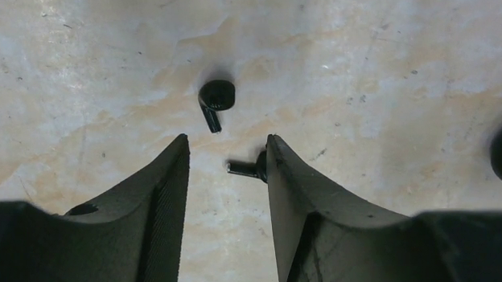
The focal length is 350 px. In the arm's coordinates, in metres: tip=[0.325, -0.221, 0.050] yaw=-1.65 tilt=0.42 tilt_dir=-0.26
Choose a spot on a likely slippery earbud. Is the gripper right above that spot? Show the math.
Likely slippery earbud: pixel (216, 92)
Going straight down, the gripper lands at: (224, 115)
Offset right in the picture ≈ -0.004 m
Offset up in the picture ≈ 0.011 m
Picture right, in the arm's axes = (cos(yaw), sin(yaw)) = (cos(-1.65), sin(-1.65)) = (-0.079, -0.997)
Picture up, in the arm's axes = (-sin(yaw), cos(yaw)) = (0.997, -0.079)
Move = offset right * picture right + offset up * picture up = -0.004 * (-0.079, -0.997) + 0.011 * (0.997, -0.079) = (0.011, 0.003) m
Target = tip + move = (0.325, -0.221) + (0.011, 0.003) = (0.336, -0.218) m
Length of the move = sqrt(0.011^2 + 0.003^2) = 0.011 m
Lined up (within 0.02 m)? 0.011 < 0.02, so yes
